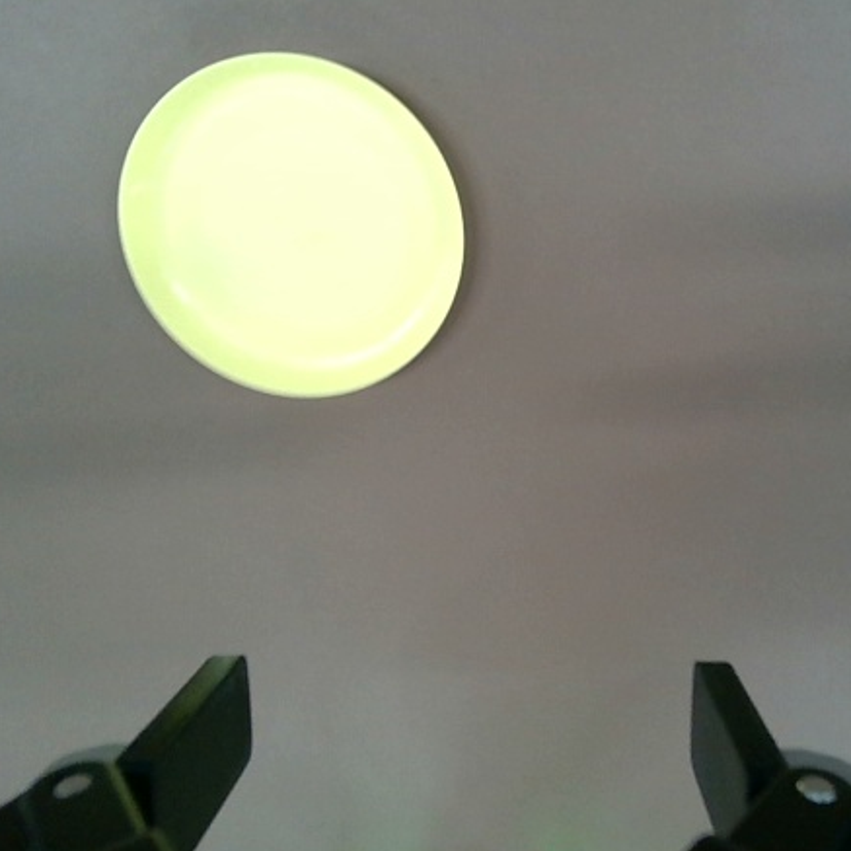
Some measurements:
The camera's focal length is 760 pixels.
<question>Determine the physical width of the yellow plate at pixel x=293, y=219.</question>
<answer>around 18.7 centimetres</answer>
